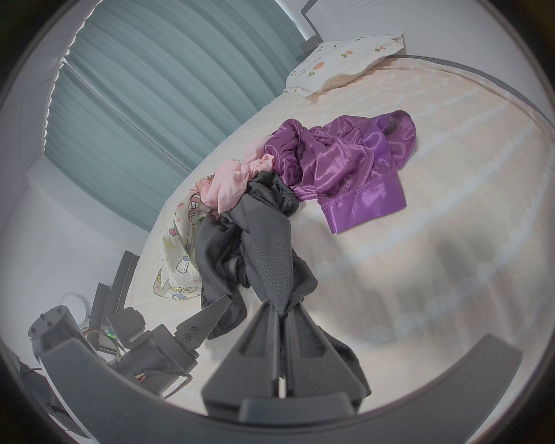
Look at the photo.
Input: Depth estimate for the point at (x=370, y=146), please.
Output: approx. 0.170m
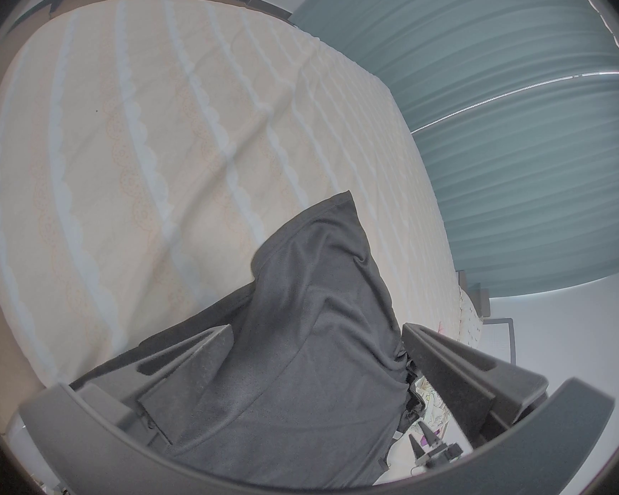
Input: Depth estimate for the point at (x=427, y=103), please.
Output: approx. 0.943m
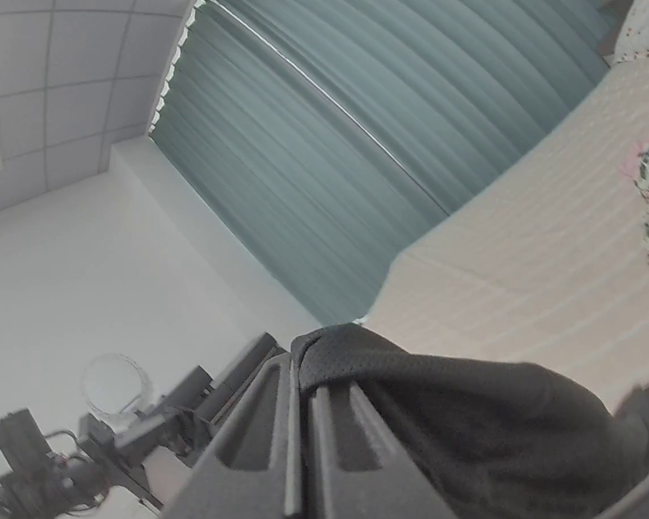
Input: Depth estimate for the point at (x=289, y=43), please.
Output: approx. 1.671m
